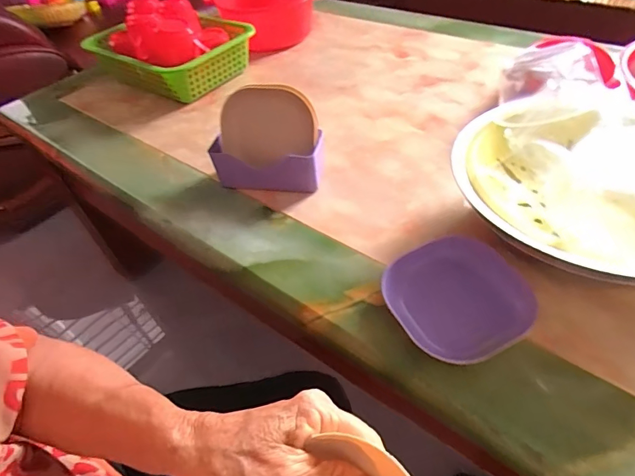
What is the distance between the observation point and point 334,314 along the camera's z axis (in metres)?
0.430

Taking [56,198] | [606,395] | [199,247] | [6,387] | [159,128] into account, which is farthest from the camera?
[56,198]

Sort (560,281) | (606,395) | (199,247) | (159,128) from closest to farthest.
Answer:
(606,395) → (560,281) → (199,247) → (159,128)

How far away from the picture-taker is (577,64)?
0.602 metres

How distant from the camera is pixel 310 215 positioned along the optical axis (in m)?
0.537

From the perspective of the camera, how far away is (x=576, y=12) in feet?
3.596

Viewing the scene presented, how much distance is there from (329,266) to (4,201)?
1.143 metres

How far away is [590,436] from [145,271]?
103.2 centimetres

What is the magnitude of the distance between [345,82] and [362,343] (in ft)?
1.752

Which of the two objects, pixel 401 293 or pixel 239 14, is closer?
pixel 401 293

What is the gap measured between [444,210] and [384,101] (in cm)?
27.4

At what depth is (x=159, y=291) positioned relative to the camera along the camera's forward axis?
114.2 cm

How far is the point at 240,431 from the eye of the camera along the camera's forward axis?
236 mm

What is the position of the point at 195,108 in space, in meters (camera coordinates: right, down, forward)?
(-0.217, -0.233, 0.747)

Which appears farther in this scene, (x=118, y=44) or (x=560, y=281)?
(x=118, y=44)

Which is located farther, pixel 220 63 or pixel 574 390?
pixel 220 63

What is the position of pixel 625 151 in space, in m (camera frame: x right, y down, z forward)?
(0.306, -0.086, 0.393)

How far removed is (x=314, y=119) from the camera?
20.75 inches

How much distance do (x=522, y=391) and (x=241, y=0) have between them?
3.332 ft

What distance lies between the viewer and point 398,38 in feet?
2.833

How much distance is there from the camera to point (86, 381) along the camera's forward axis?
299 millimetres

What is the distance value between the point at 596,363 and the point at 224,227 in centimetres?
42.4

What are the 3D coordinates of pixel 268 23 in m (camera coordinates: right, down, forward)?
(-0.103, -0.458, 0.873)
